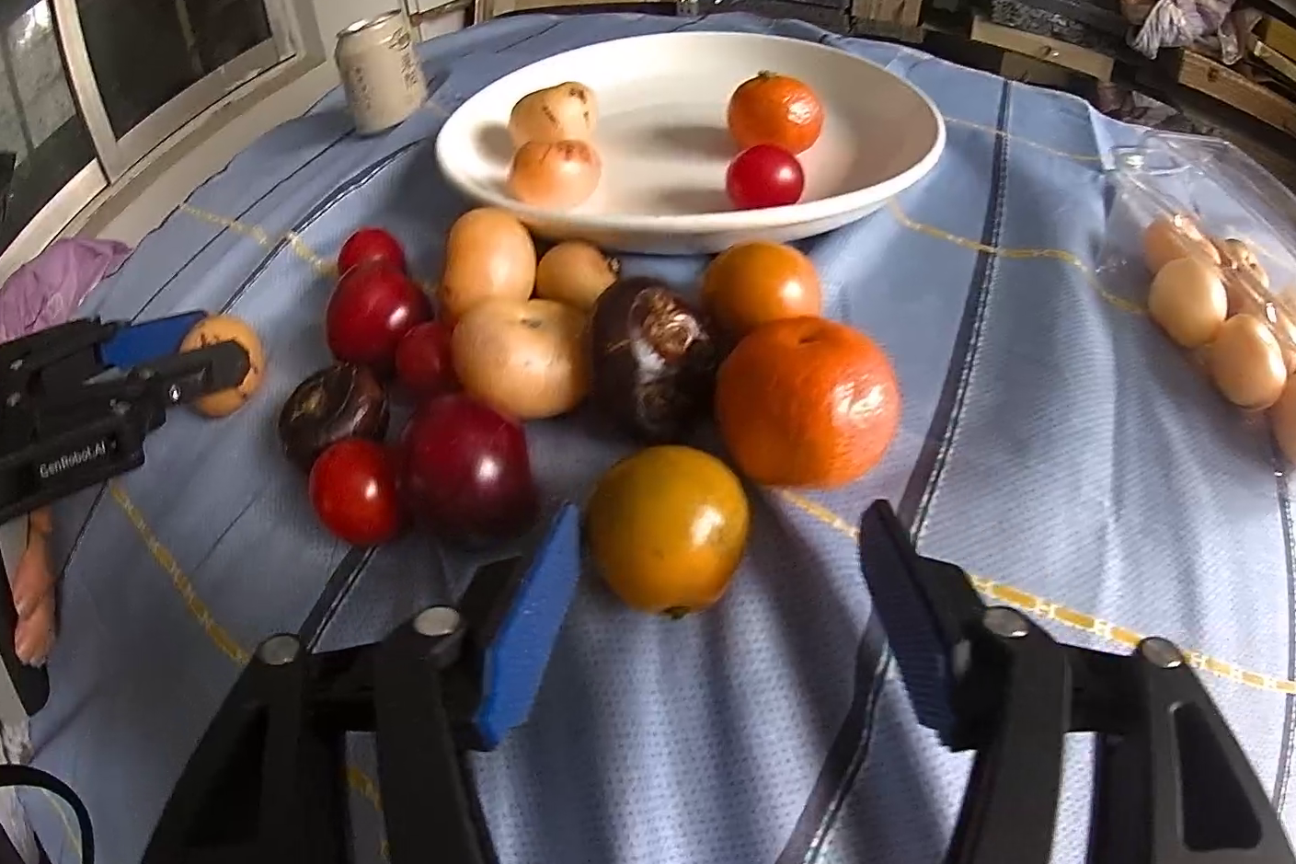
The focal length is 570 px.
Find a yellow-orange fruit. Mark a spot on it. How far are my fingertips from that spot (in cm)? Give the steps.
Where the fingertips would meet: at (722, 526), depth ≈ 12.9 cm
Yellow-orange fruit: at (669, 539), depth ≈ 11.5 cm
Ahead = object depth - fingertip depth = 11.5 - 12.9 = -1.4 cm
Right of the fingertips ≈ -1.1 cm
Down from the fingertips ≈ -0.1 cm
Straight-line distance = √(ahead² + right² + down²) = √((-1.4)² + (-1.1)² + (-0.1)²) = 1.8 cm
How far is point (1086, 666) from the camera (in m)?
0.06
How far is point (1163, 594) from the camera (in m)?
0.12
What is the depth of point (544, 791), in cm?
9.8
